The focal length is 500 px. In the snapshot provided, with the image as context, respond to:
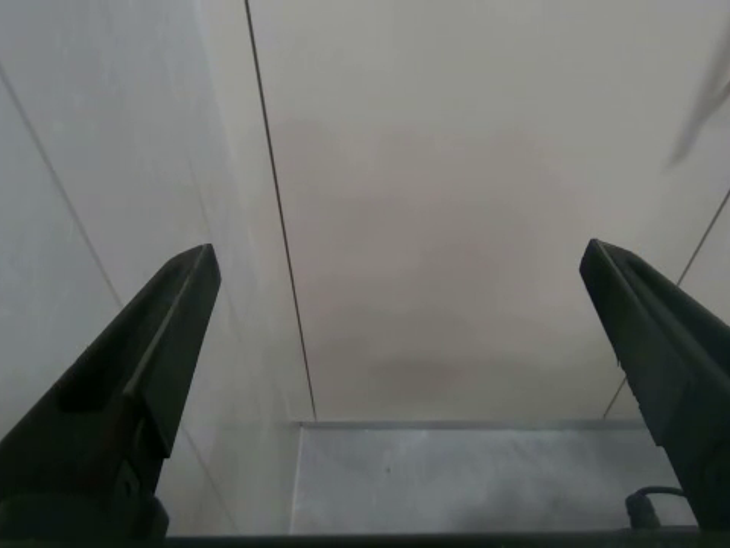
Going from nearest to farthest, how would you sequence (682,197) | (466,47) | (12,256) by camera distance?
(12,256)
(466,47)
(682,197)

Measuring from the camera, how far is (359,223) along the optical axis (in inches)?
17.43

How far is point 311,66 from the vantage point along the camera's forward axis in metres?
0.349

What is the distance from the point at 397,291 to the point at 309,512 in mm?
387

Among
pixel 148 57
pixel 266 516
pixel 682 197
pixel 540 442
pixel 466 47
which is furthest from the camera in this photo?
pixel 540 442

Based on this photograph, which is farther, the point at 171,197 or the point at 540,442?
the point at 540,442

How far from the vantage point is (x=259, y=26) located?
1.084ft

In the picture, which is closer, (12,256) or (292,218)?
(12,256)

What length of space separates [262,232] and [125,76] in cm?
23.5

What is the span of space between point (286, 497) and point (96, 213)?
539 millimetres

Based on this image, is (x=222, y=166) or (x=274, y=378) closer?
(x=222, y=166)

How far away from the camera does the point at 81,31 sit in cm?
20.3

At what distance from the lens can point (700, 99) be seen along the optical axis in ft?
1.198

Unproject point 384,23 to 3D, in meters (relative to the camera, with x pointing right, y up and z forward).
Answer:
(0.012, 0.166, 0.327)

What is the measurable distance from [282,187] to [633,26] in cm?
28.2

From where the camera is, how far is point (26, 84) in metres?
0.171

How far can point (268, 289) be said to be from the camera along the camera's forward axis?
51.7cm

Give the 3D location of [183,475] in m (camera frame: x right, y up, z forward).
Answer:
(-0.115, -0.127, 0.310)

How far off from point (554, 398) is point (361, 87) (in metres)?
0.497

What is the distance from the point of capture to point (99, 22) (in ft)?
0.712

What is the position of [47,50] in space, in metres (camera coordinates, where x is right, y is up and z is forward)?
(-0.117, 0.082, 0.182)

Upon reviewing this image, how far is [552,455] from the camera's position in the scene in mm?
757

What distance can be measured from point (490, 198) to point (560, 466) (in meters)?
0.515
